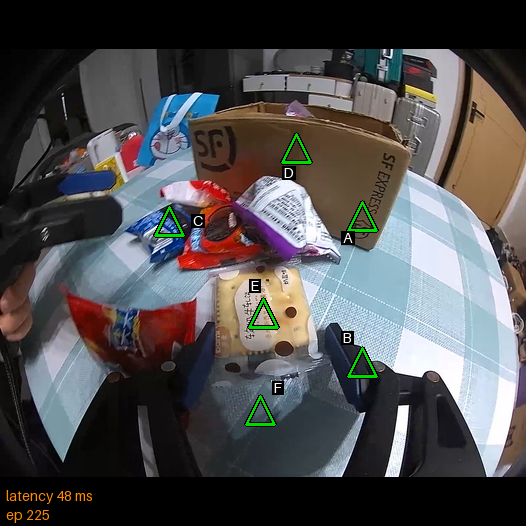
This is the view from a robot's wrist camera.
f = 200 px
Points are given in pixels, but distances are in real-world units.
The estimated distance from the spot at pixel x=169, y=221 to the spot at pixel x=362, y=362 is 7 in.
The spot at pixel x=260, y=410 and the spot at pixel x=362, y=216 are 6 in apart.
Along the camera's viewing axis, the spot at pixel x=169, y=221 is 6 in out.
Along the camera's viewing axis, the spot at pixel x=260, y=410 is 4 in out.
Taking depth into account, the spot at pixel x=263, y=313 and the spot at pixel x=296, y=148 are 5 in apart.
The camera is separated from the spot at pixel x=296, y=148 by 5 in.
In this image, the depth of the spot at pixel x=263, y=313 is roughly 5 in.
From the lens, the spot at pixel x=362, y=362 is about 3 in away.
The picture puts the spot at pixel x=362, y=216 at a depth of 6 in.
